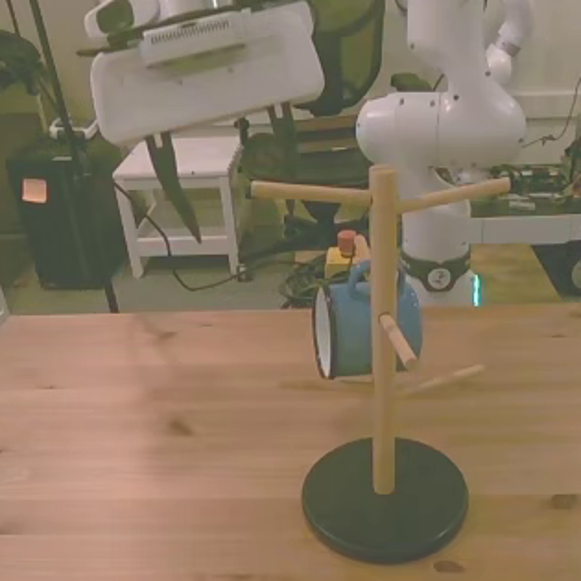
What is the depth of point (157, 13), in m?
0.588
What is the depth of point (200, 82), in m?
0.620
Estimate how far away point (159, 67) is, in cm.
61.8
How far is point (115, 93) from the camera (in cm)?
61.7
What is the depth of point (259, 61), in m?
0.621
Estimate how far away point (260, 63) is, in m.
0.621
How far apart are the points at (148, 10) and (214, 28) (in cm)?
5.5
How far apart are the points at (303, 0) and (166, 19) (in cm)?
12.2
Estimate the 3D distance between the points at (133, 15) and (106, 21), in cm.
2.3
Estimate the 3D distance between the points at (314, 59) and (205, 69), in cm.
9.4
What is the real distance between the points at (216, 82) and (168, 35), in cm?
5.3
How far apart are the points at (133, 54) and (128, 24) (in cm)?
2.3
